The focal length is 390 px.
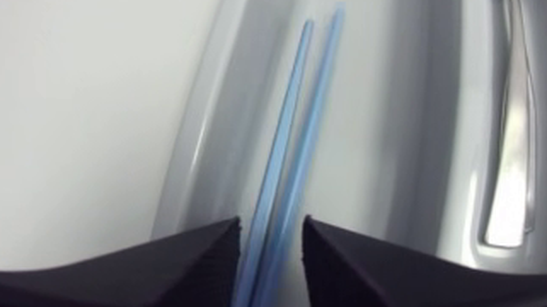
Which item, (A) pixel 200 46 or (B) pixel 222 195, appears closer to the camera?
(B) pixel 222 195

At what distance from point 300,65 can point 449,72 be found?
69 mm

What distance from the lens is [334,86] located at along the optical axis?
0.549ft

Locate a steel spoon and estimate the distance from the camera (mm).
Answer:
(513, 36), 152 mm

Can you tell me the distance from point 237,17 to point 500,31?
0.129m

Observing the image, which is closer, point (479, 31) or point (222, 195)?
point (479, 31)

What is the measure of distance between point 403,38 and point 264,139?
80 millimetres

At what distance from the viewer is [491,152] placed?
145 millimetres

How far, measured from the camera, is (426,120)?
14.6 centimetres

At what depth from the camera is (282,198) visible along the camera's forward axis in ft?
0.512

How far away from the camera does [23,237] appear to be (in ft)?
0.563

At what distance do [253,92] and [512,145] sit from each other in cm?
11.0

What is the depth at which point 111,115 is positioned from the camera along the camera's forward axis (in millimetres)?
184

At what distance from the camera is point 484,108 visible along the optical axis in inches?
4.07

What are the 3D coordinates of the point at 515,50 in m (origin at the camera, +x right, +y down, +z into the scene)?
(0.112, -0.046, 0.150)

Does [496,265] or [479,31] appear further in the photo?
[496,265]

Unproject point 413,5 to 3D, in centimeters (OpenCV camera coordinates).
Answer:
(6.9, -7.2, 17.2)

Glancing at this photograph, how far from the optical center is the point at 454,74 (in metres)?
0.115
